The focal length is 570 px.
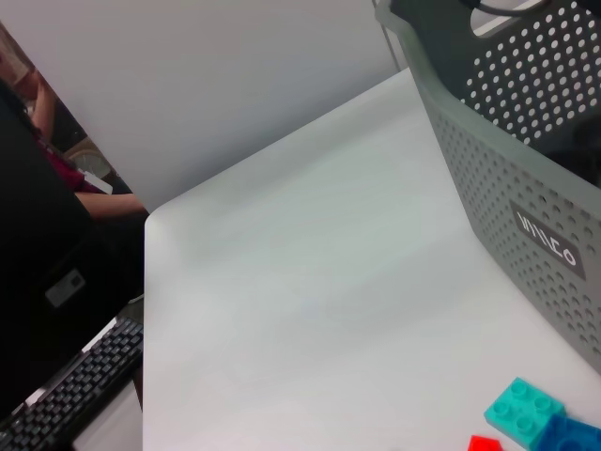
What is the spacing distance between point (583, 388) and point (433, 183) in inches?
9.83

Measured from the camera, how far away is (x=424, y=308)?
42.0cm

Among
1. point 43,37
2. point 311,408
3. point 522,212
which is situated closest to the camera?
point 522,212

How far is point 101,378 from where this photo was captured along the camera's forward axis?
2.803ft

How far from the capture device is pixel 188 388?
0.473 metres

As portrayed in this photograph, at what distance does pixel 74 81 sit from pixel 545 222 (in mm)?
609

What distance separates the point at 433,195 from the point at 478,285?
125 millimetres

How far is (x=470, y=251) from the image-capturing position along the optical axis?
44.3 centimetres

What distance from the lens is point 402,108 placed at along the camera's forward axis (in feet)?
2.186

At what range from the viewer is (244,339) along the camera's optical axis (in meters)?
0.486

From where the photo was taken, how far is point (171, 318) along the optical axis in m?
0.560

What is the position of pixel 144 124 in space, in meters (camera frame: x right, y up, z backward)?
(-0.211, 0.136, -0.744)

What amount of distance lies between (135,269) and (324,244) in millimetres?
404

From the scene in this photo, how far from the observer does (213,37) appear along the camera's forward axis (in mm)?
704

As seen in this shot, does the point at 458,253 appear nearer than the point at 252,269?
Yes

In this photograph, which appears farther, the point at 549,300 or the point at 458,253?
the point at 458,253

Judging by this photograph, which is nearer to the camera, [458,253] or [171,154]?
[458,253]

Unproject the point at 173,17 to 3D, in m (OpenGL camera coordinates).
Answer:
(-0.158, 0.253, -0.683)

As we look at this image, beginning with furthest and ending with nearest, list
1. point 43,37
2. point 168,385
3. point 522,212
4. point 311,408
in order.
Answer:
point 43,37 > point 168,385 > point 311,408 > point 522,212

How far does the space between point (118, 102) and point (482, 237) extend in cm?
50.4

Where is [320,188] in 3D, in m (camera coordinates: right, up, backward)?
(0.015, 0.044, -0.614)

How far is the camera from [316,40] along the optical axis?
0.733 meters

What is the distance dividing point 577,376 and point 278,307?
24.7 cm
